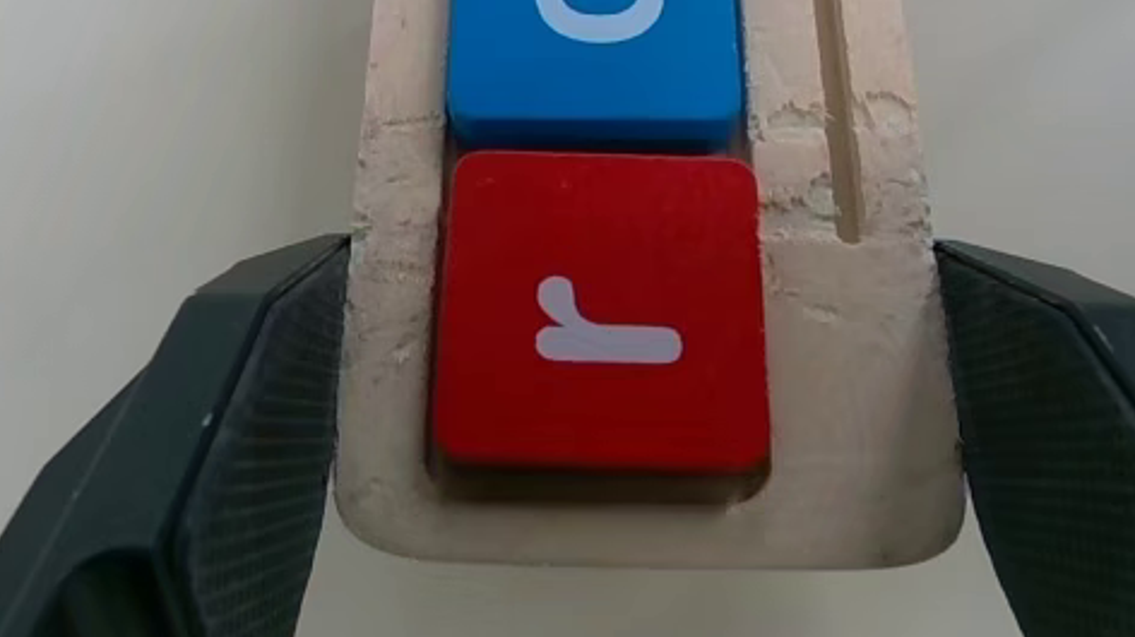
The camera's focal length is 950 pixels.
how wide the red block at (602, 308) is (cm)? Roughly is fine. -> 3
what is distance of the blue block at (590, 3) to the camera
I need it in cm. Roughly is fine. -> 10
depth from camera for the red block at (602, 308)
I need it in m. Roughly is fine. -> 0.09
